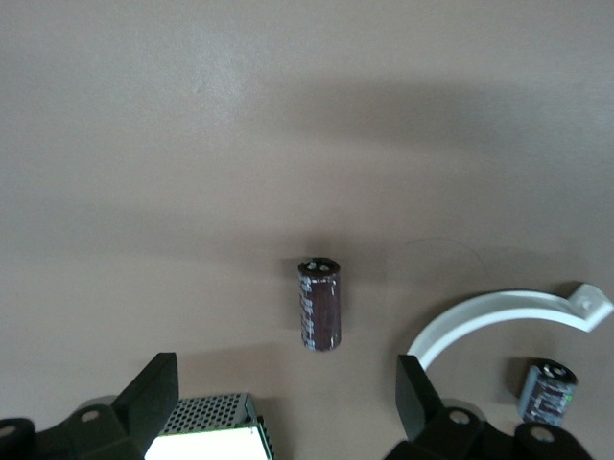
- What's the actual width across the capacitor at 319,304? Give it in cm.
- ~2.7 centimeters
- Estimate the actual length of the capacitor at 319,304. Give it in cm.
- ~6.7 centimeters
